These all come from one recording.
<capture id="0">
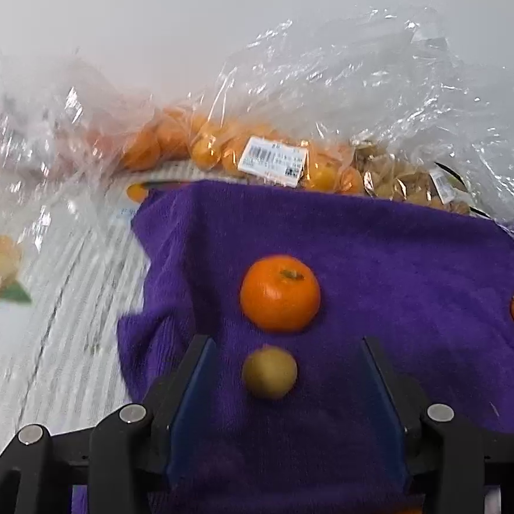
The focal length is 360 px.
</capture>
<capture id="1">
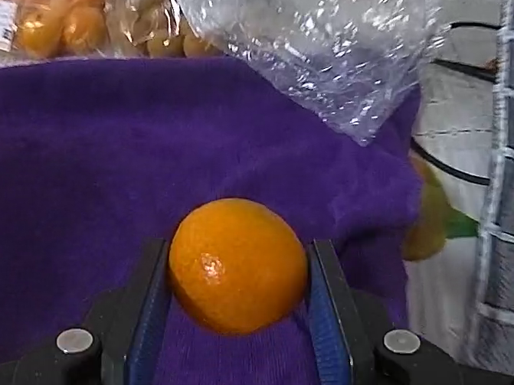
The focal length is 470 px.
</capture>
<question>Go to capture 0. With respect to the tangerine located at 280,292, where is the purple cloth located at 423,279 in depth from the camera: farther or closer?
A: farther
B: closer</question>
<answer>A: farther</answer>
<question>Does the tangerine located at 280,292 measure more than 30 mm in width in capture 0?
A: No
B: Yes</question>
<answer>B: Yes</answer>
